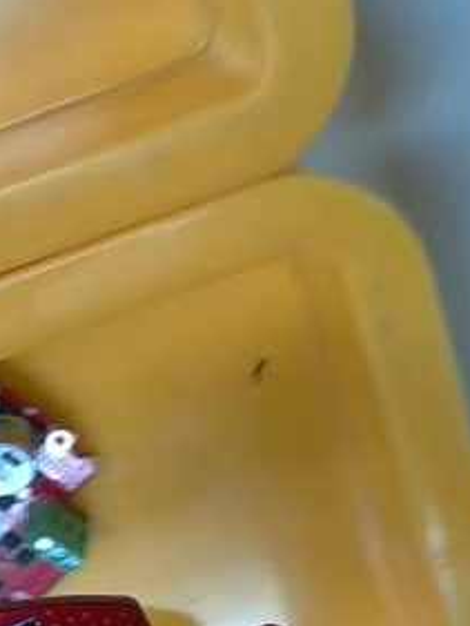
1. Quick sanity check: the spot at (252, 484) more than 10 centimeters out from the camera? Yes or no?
yes
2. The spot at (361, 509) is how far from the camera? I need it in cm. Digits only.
25.8
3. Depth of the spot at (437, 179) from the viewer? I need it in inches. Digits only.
9.1
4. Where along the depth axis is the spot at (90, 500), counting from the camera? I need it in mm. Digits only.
249
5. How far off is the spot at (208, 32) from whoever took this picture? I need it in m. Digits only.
0.210
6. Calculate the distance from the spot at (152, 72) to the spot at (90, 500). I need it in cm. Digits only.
11.9
